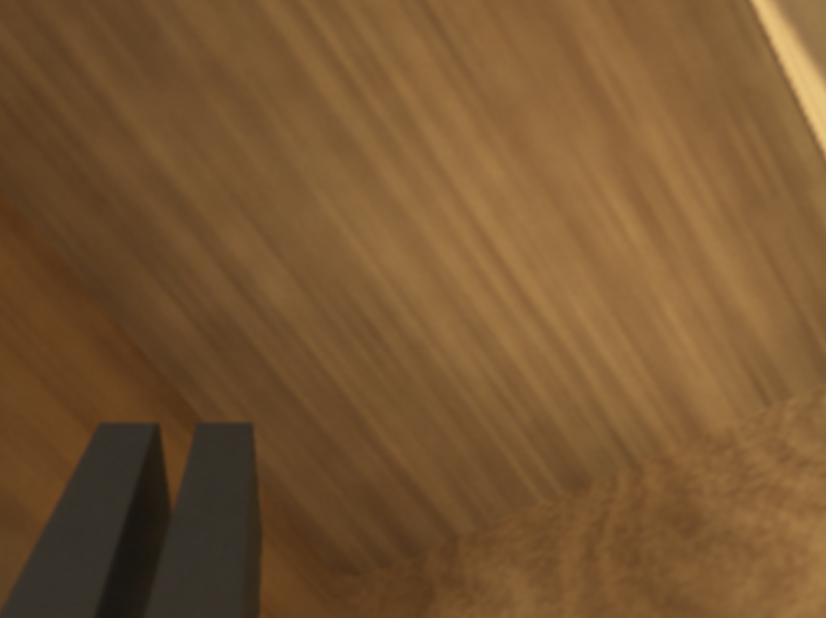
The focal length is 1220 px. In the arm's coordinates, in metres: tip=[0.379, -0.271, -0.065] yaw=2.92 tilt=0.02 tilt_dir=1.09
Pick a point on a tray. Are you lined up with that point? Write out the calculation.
Tray: at (408, 213)
Spot straight below the gripper: (240, 251)
Error right in the image ≈ 0.015 m
Error up in the image ≈ 0.004 m
Image right, in the arm's axes = (cos(yaw), sin(yaw)) = (cos(2.92), sin(2.92)) = (-0.976, 0.220)
Image up, in the arm's axes = (-sin(yaw), cos(yaw)) = (-0.220, -0.976)
Move = error right * image right + error up * image up = 0.015 * (-0.976, 0.220) + 0.004 * (-0.220, -0.976) = (-0.016, -0.001) m
New position = tip + move = (0.379, -0.271) + (-0.016, -0.001) = (0.363, -0.272) m
Length of the move = sqrt((-0.016)^2 + (-0.001)^2) = 0.016 m
Lined up (within 0.02 m)? 0.016 < 0.02, so yes
